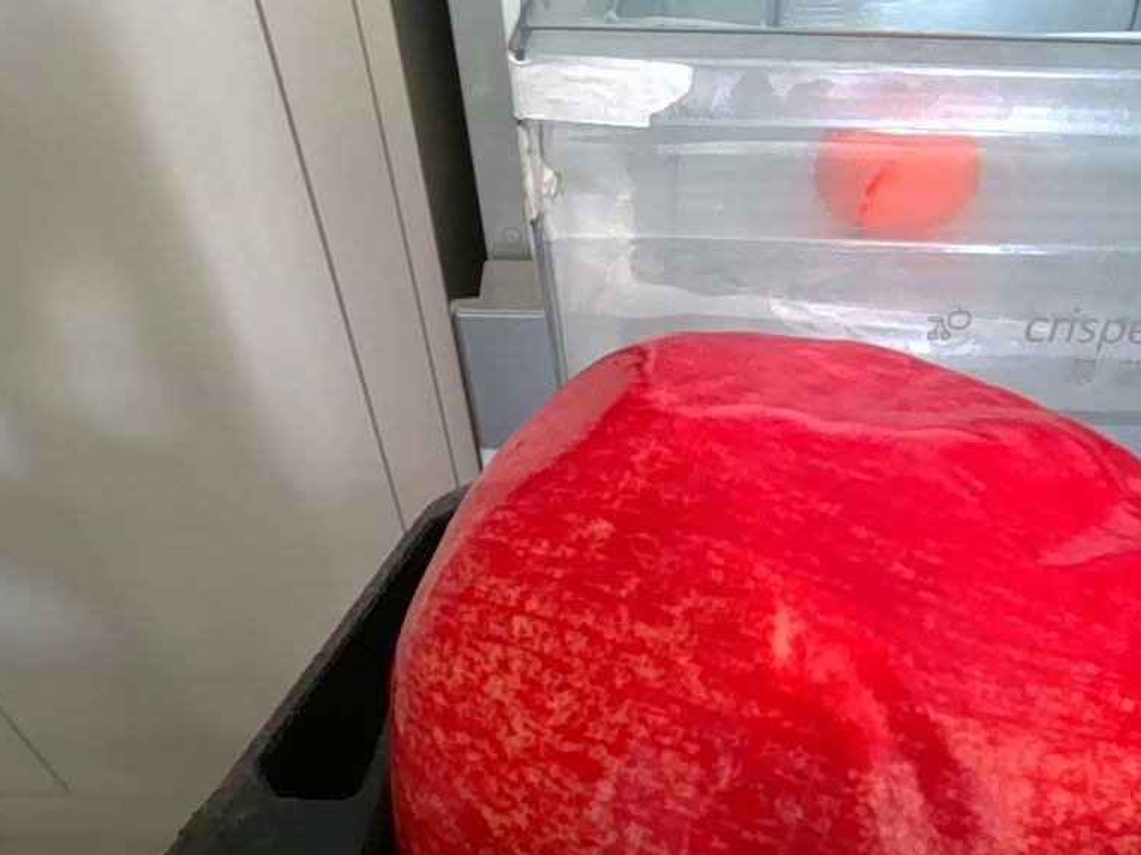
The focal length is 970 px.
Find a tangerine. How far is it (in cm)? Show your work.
Pixel: (897, 177)
Endpoints: (816, 181), (974, 190)
Span in pixels = sqrt((974 - 816)^2 + (190 - 181)^2) = 158 px
Physical span: about 5.4 cm
Depth = focal length * physical span / span in pixels = 970 * 5.4 / 158 = 33.2 cm
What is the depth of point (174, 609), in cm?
85.3
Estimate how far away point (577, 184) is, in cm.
32.7
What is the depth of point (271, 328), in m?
0.649
